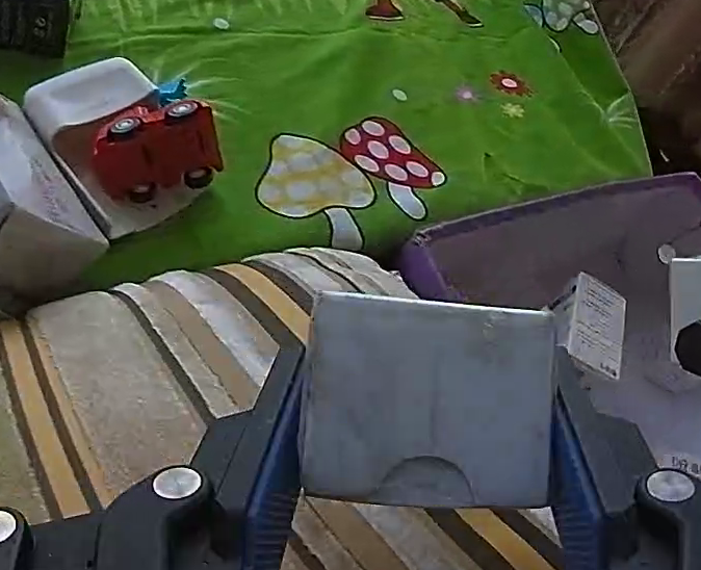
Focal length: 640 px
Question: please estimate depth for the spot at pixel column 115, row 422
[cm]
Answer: around 15.4 cm

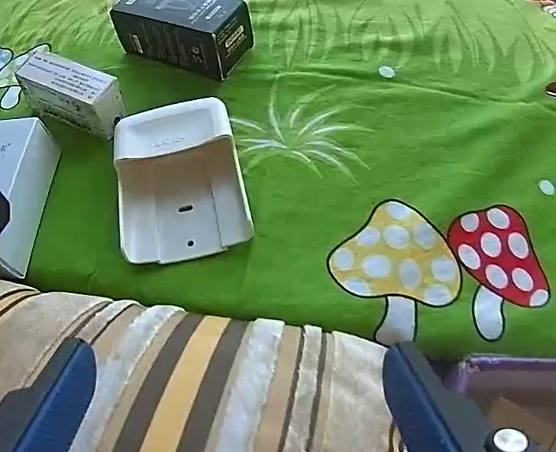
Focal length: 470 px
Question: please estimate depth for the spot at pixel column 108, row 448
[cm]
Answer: around 12.4 cm

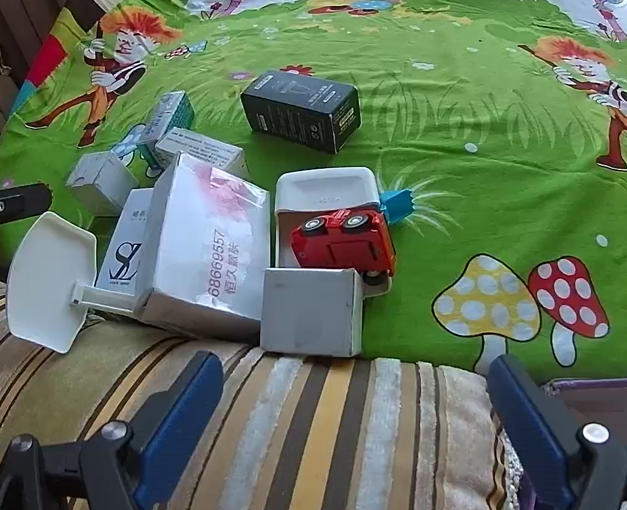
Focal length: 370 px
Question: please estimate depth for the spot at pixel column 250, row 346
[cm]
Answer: around 18.3 cm

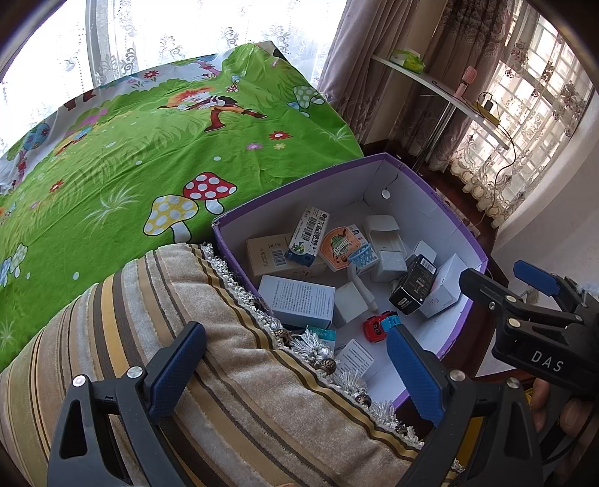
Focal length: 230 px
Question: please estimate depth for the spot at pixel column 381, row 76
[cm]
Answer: around 83.3 cm

